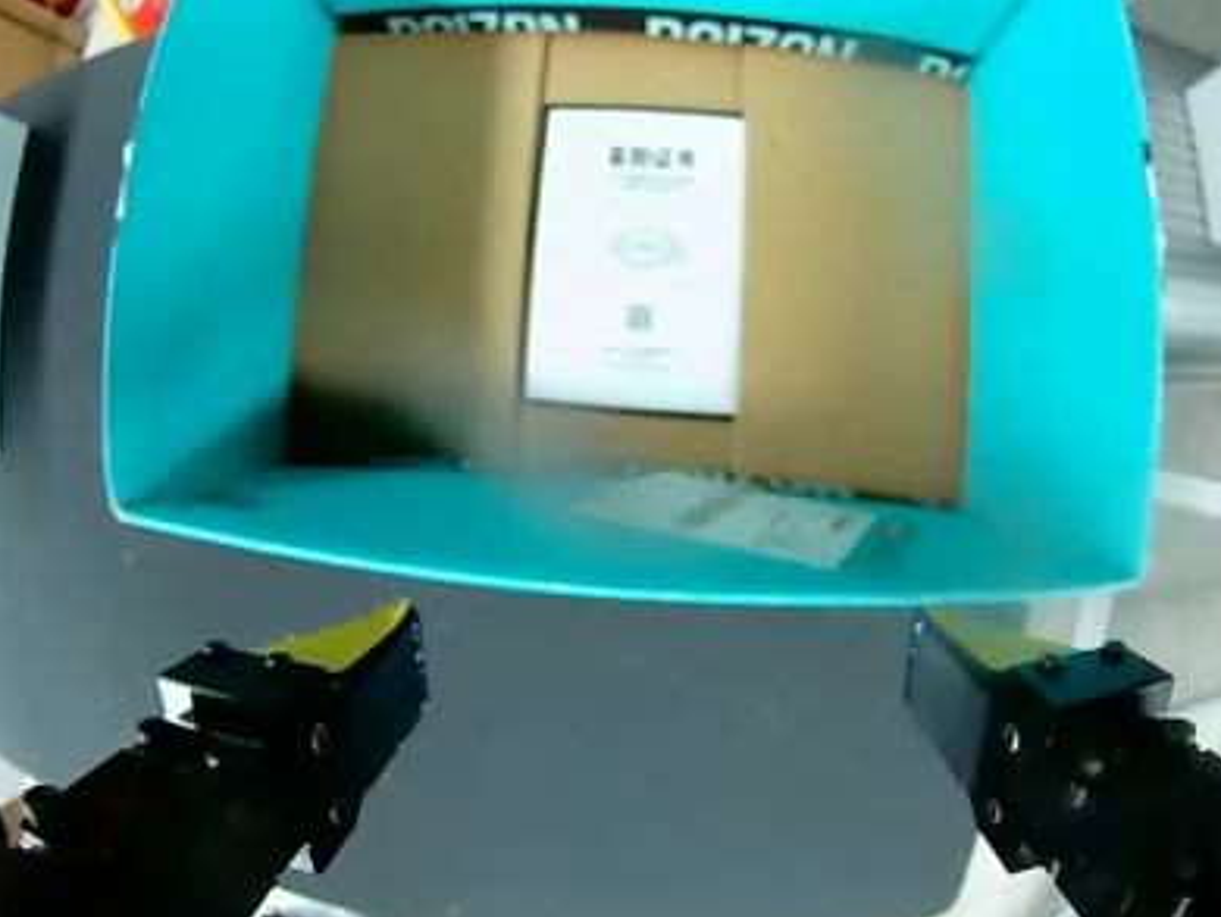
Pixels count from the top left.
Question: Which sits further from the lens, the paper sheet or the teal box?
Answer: the paper sheet

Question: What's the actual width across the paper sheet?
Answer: 11.3 centimeters

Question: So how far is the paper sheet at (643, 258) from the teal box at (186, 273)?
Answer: 22.9 centimeters

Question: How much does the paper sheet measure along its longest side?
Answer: 16.4 centimeters

